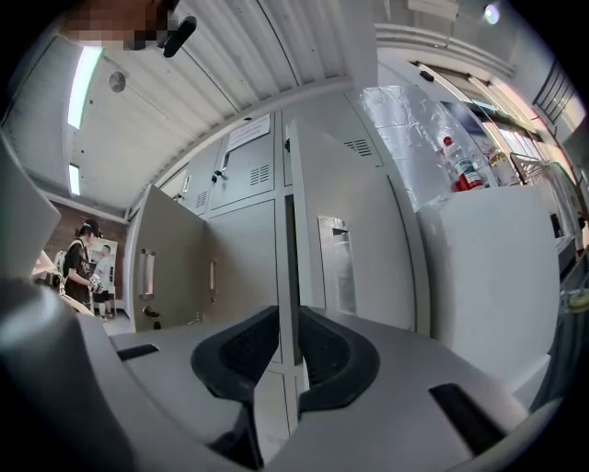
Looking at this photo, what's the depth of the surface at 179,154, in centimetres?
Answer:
Close to 152.3 cm.
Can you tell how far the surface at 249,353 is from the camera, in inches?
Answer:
Roughly 2.7 in.
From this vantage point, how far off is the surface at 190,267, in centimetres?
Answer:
It's roughly 37.4 cm from the lens.
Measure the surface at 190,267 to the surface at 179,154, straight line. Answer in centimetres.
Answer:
Around 220.3 cm.
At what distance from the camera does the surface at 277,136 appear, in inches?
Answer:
The surface at 277,136 sits about 16.8 in away.
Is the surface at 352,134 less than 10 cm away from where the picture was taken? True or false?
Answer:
false
